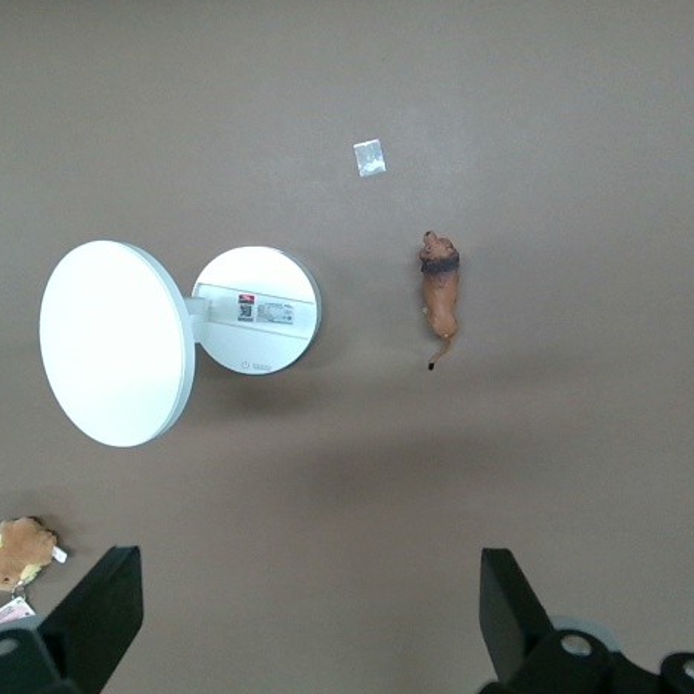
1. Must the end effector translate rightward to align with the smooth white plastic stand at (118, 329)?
No.
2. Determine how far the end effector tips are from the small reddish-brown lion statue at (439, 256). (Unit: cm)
34.3 centimeters.
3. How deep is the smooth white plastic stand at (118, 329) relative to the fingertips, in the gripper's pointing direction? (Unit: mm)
160 millimeters.
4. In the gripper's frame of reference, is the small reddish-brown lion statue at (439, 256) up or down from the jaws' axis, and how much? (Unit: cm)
10.6 centimeters up.
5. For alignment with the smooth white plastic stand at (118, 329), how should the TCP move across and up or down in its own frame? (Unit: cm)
11.8 centimeters left, 5.7 centimeters up.
